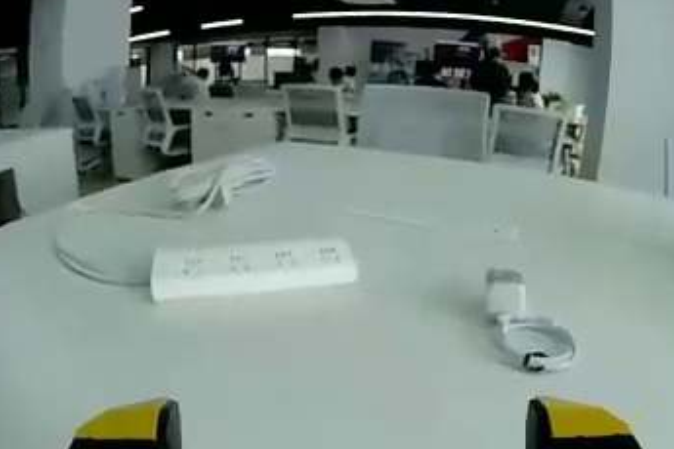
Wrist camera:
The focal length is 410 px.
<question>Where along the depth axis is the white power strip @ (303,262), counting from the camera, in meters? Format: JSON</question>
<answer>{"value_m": 0.401}</answer>
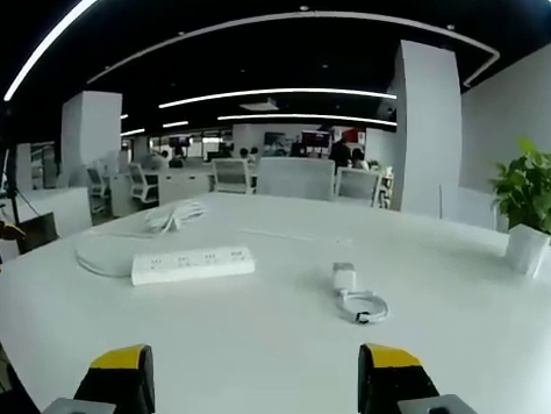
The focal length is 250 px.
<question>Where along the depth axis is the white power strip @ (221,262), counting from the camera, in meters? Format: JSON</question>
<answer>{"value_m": 0.395}</answer>
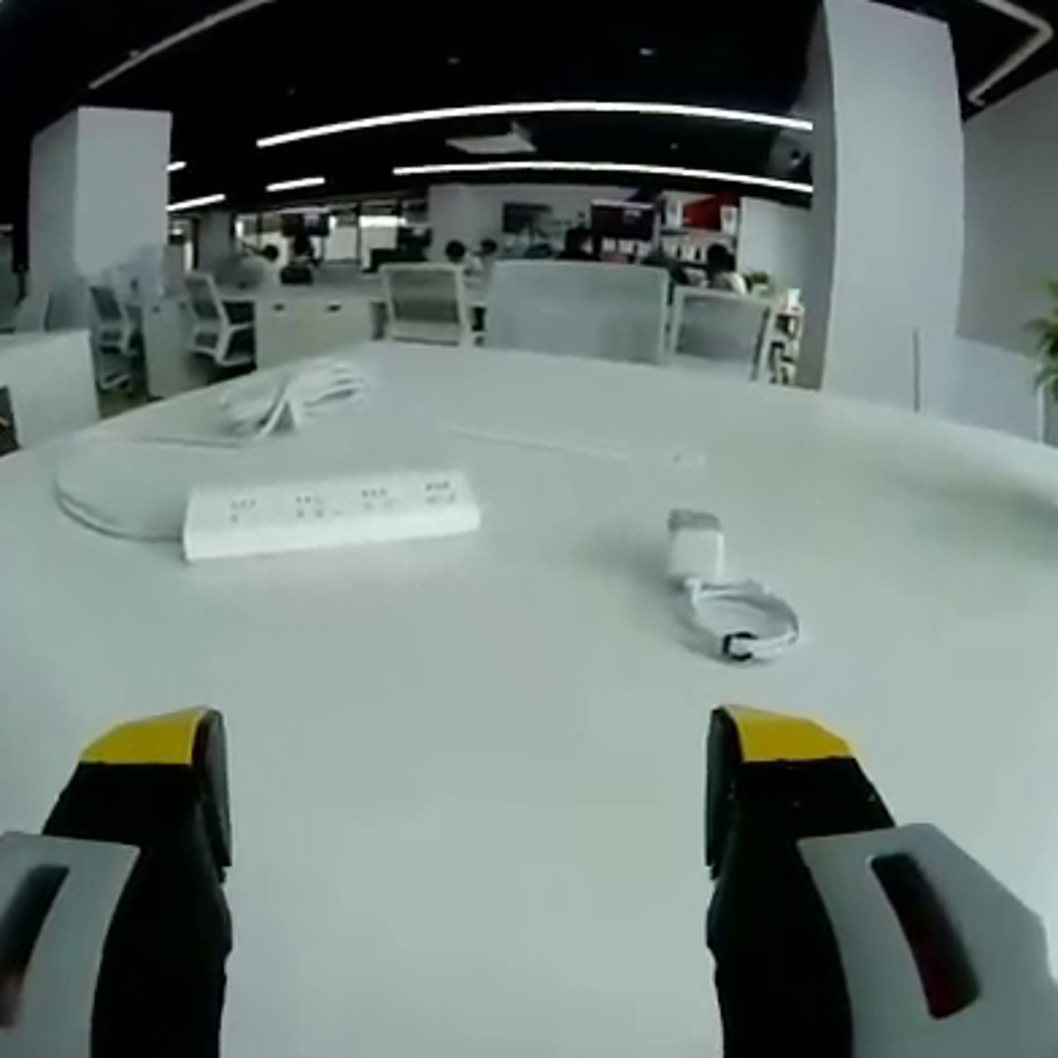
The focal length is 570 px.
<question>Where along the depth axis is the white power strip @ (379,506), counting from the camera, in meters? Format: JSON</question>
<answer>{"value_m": 0.380}</answer>
